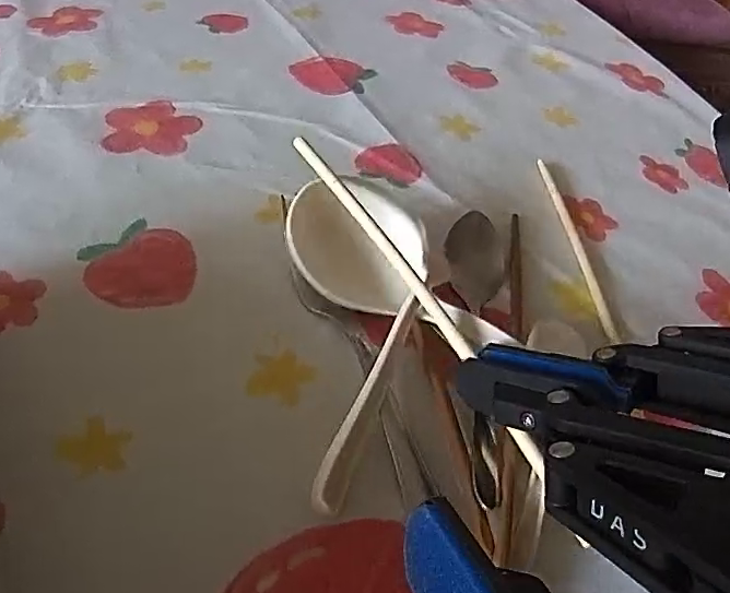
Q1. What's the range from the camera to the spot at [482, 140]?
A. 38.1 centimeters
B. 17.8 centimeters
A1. A.

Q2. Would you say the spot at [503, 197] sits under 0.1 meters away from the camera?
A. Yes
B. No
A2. B.

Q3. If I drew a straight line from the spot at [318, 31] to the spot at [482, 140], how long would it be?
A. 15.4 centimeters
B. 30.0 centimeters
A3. A.

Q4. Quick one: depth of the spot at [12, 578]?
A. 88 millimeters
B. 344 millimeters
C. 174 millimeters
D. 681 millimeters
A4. C.

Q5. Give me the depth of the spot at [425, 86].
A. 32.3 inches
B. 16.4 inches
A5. B.

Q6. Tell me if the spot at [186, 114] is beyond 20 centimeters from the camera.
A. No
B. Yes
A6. B.

